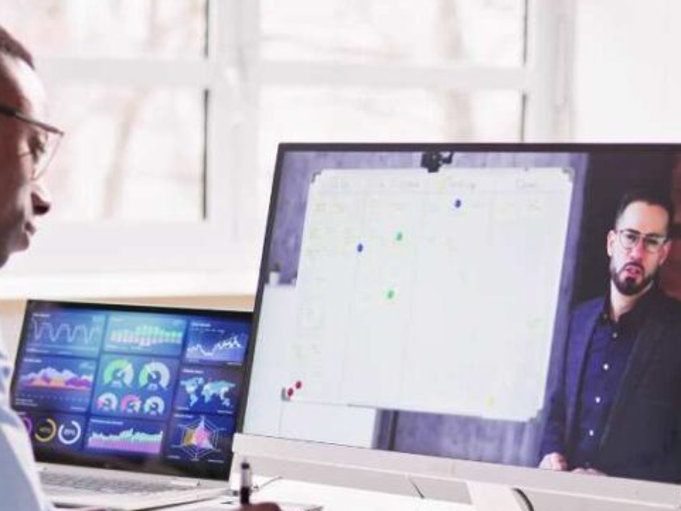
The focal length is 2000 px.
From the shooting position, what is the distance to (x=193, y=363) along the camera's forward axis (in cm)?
258

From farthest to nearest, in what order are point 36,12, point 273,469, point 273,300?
point 36,12 > point 273,469 > point 273,300

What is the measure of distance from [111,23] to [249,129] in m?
0.45

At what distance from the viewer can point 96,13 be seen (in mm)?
4903

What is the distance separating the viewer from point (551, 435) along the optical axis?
7.16 feet

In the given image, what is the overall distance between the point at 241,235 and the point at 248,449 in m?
2.65

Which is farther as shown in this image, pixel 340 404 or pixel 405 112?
pixel 405 112

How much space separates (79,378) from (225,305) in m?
1.69

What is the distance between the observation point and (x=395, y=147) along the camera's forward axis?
7.85 ft

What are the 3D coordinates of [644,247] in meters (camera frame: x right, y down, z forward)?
(0.32, -0.01, 2.16)

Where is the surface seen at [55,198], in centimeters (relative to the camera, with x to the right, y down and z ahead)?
(-70, -14, 488)

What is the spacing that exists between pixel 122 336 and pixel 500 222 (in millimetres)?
614

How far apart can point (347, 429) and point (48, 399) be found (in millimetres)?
504

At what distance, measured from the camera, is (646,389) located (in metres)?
2.11

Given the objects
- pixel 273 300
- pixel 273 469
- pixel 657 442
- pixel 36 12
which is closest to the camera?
pixel 657 442

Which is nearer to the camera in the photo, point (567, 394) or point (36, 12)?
point (567, 394)

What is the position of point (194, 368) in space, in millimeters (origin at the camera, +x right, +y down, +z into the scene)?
(-189, 147, 2583)

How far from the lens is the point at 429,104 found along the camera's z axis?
5426 millimetres

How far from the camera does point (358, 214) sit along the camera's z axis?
240 cm

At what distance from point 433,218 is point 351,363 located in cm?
20

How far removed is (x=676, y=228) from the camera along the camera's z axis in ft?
7.02

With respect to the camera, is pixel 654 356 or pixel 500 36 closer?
pixel 654 356

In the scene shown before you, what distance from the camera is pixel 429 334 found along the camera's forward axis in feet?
7.58
